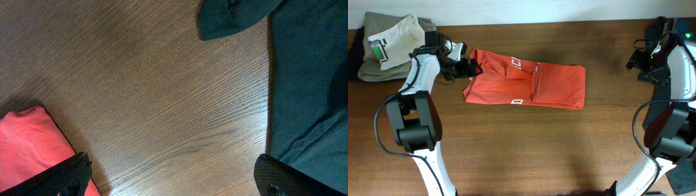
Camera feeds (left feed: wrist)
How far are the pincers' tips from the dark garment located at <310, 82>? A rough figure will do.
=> 0.19 metres
